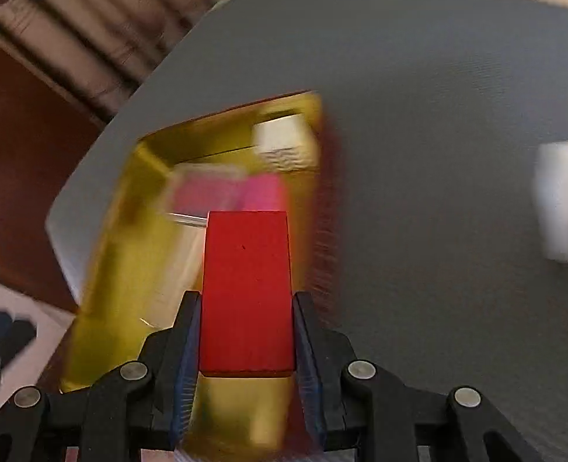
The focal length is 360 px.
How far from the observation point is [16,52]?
560 mm

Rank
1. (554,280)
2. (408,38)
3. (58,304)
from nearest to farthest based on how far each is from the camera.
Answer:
(554,280) → (408,38) → (58,304)

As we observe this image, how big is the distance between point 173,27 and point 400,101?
766 mm

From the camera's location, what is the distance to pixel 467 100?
0.24 m

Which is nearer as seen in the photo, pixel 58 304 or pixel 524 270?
pixel 524 270

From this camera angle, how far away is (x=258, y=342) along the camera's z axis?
0.10 meters

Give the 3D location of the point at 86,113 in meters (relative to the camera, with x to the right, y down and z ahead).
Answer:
(-0.480, -0.285, 0.760)

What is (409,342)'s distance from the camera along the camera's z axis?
0.624 ft

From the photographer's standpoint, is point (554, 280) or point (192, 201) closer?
point (554, 280)

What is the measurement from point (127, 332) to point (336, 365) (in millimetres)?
250

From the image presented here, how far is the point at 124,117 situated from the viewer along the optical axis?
19.70 inches

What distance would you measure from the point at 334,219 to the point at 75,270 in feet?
1.06

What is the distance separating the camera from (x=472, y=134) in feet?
0.75

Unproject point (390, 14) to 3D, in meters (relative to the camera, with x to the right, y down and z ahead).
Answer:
(0.117, -0.223, 0.320)

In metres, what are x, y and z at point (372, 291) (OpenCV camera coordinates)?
(0.054, 0.037, 0.213)

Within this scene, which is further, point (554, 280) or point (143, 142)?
point (143, 142)

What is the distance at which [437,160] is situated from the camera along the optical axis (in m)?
0.23

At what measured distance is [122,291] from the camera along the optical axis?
0.29 metres

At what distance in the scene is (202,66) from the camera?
1.471 ft

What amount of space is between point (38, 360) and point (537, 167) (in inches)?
59.75

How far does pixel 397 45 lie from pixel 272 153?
16.7cm

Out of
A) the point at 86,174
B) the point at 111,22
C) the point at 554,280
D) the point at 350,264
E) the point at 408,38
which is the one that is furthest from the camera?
the point at 111,22
